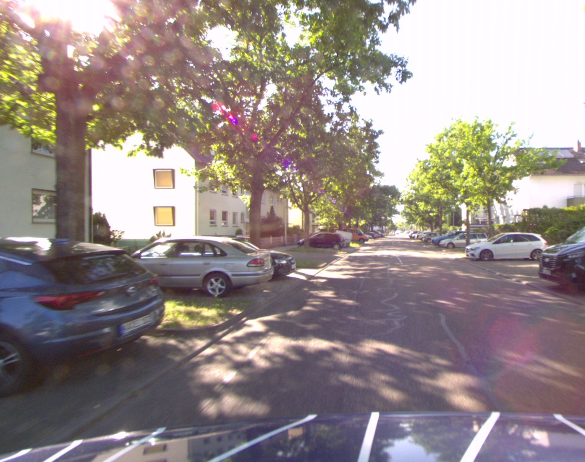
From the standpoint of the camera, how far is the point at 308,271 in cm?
1546

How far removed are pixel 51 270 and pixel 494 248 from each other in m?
18.3

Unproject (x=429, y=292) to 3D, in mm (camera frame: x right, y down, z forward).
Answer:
(3712, 1652, 8991)

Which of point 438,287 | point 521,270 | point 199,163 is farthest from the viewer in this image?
point 199,163

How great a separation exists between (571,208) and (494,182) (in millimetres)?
6760

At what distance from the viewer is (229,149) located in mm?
15005

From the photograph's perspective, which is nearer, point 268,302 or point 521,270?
point 268,302

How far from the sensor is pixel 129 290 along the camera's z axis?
483 cm

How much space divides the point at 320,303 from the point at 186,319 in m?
2.96

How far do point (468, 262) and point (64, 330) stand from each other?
18029 mm

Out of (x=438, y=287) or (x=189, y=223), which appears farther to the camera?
(x=189, y=223)

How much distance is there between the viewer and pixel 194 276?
354 inches

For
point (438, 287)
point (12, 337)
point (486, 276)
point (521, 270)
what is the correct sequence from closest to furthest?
point (12, 337) < point (438, 287) < point (486, 276) < point (521, 270)

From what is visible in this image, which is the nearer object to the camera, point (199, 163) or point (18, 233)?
point (18, 233)

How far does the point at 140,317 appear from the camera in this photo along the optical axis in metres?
4.90

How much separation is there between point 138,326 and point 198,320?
7.73ft

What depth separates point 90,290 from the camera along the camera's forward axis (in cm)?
442

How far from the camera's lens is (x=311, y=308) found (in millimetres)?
8027

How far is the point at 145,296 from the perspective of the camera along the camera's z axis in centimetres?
505

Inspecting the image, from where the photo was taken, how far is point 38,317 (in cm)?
399

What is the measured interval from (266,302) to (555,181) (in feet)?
107

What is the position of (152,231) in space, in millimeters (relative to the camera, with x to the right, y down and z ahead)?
(-9829, 75, 29897)

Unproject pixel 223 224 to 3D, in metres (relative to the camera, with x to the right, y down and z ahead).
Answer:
(-5.45, -0.57, 33.61)
